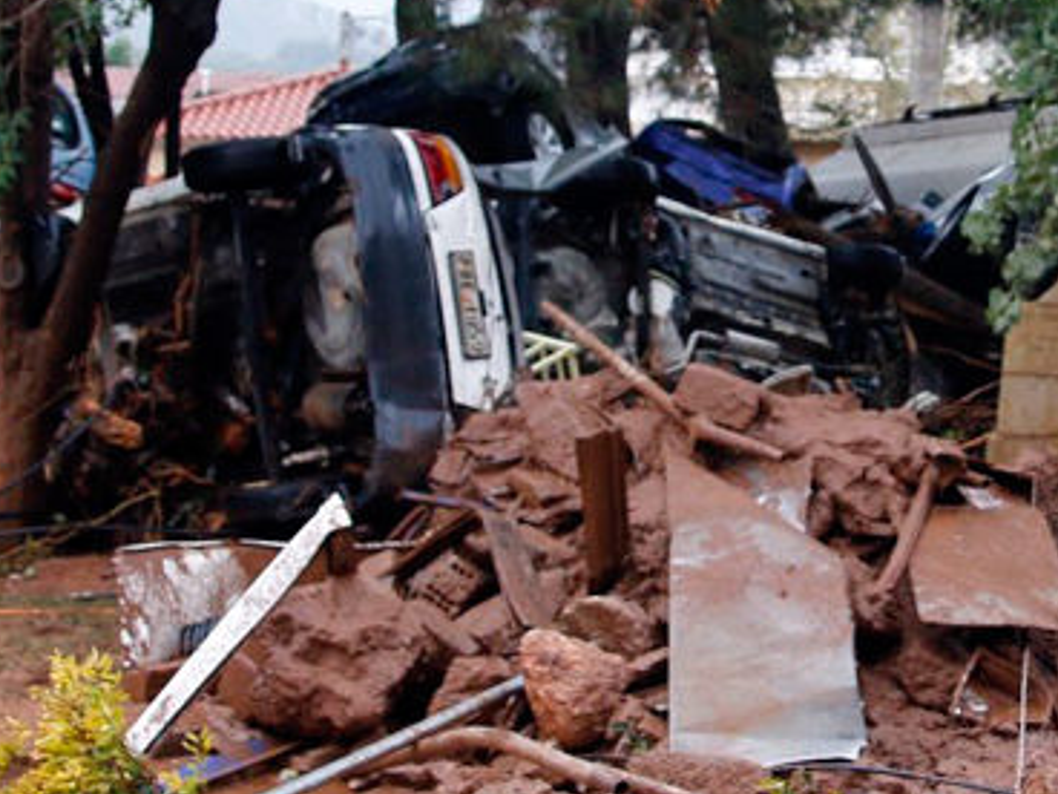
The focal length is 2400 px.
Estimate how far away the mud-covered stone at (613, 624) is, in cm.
797.9
